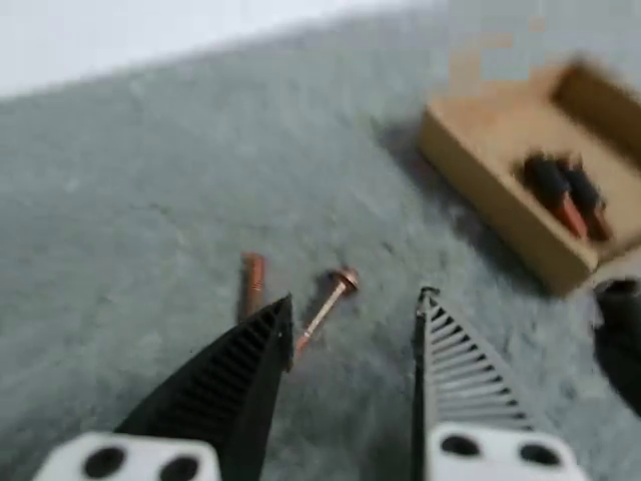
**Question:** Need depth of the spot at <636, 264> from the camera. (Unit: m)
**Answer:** 0.27m

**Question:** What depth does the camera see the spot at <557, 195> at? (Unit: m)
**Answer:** 0.30m

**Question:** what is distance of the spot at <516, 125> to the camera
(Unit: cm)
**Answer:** 35cm

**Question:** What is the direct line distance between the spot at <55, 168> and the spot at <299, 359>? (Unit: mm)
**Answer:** 217mm

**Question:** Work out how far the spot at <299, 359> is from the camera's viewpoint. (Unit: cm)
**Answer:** 23cm

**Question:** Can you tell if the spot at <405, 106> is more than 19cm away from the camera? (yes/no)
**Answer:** Yes

